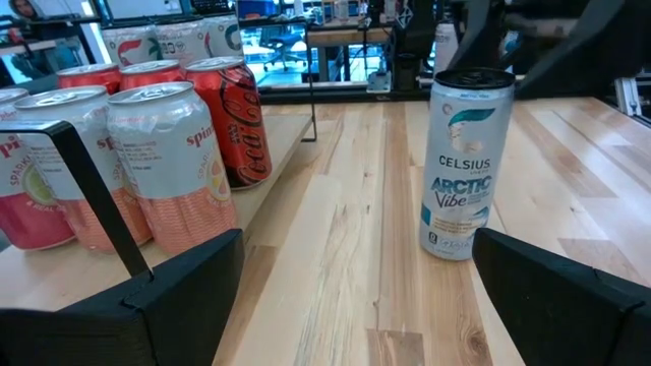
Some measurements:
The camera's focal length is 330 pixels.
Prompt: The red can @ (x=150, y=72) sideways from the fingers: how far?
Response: For the red can @ (x=150, y=72): 169 millimeters to the left.

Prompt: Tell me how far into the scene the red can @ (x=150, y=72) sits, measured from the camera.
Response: The red can @ (x=150, y=72) sits about 289 millimeters away.

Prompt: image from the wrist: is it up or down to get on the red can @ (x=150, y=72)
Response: The answer is up.

